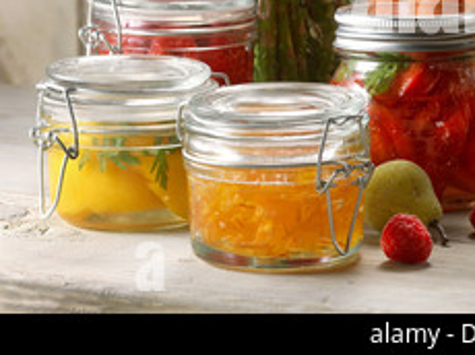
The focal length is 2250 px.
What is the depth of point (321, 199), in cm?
100.5
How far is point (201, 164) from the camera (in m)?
1.014
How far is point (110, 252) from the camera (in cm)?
104.0
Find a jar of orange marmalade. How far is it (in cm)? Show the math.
Position in the image: (277, 176)
Edges: (265, 83), (288, 271)
Span in pixels = √((288 − 265)² + (271 − 83)²) = 189 px
Actual span ≈ 8.5 cm
Depth = focal length × actual span ÷ span in pixels = 2250 × 8.5 ÷ 189 = 101.2 cm
